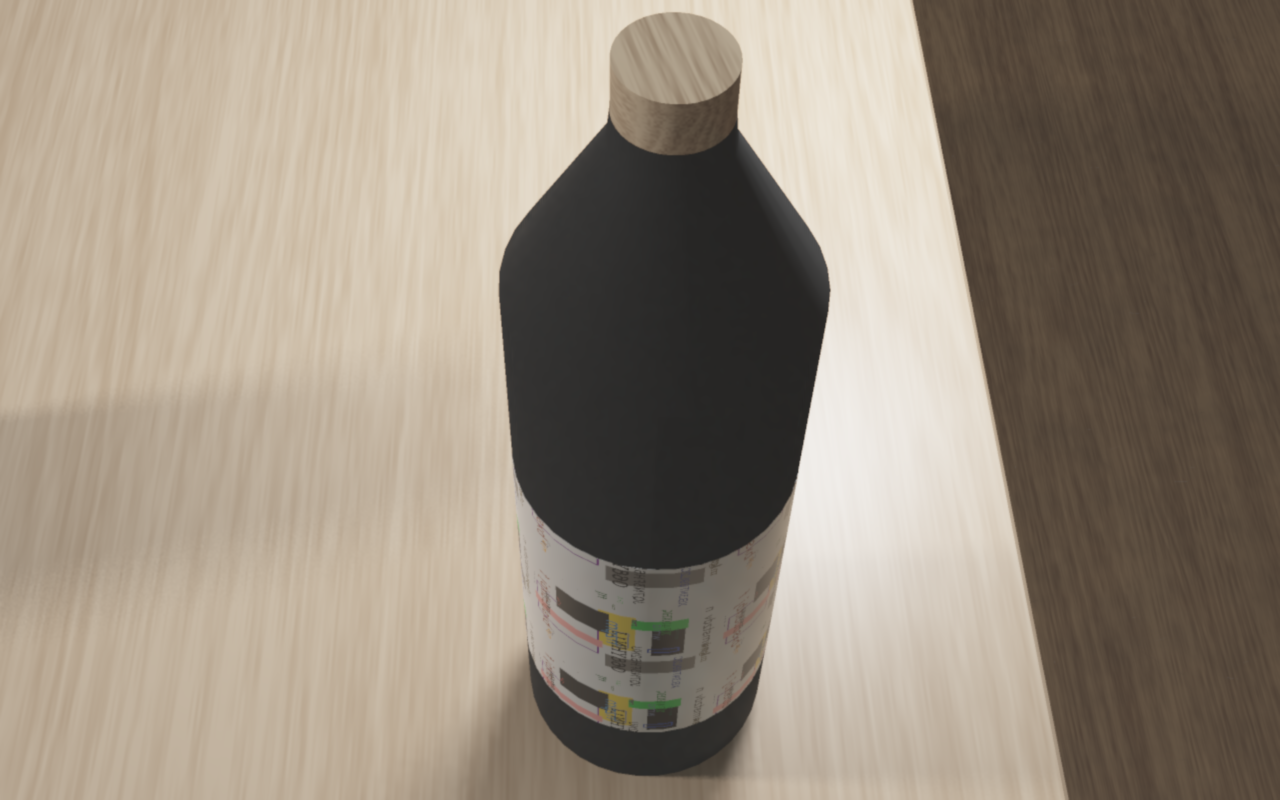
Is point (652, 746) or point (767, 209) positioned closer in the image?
point (767, 209)

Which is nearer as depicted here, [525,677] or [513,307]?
[513,307]

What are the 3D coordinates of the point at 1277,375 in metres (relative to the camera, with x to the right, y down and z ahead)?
(0.701, -0.027, 1.748)

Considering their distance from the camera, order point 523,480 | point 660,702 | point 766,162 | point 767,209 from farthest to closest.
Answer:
point 766,162 > point 660,702 > point 523,480 > point 767,209

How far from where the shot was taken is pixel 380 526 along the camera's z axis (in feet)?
2.11

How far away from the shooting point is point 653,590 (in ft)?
1.54

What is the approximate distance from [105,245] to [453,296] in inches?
6.42

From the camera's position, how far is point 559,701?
56.3 cm

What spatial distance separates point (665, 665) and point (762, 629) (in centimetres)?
4.3

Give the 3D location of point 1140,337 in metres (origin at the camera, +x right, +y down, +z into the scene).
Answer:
(0.559, -0.070, 1.775)

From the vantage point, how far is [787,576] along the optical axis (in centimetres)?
63.5

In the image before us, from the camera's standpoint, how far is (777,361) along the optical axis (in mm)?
400

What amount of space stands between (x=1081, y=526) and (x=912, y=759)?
1.10 meters

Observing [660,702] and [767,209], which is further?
[660,702]

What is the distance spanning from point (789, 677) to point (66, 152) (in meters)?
0.43

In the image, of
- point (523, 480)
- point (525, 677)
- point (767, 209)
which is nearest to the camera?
point (767, 209)

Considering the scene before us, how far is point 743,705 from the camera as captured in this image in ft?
1.89

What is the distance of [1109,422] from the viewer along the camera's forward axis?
1.71 metres

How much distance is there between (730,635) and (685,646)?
0.02 m

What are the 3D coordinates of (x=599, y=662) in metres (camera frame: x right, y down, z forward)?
(-0.013, 0.085, 0.515)

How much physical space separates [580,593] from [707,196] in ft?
0.52

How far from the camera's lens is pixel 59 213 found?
2.421ft

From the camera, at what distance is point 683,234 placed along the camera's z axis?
1.227ft
